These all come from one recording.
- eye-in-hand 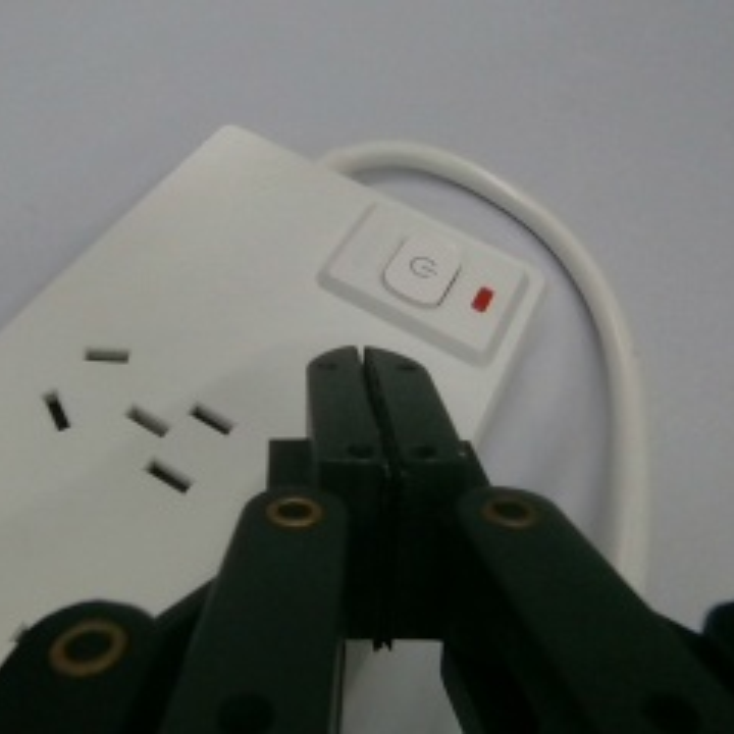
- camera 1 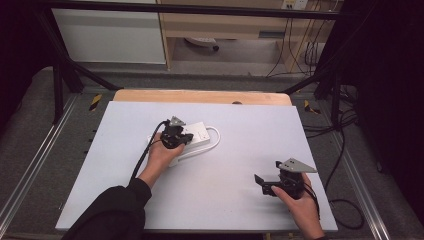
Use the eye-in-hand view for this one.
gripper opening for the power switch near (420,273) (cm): 1.3
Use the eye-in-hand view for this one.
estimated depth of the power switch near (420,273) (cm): 13.6
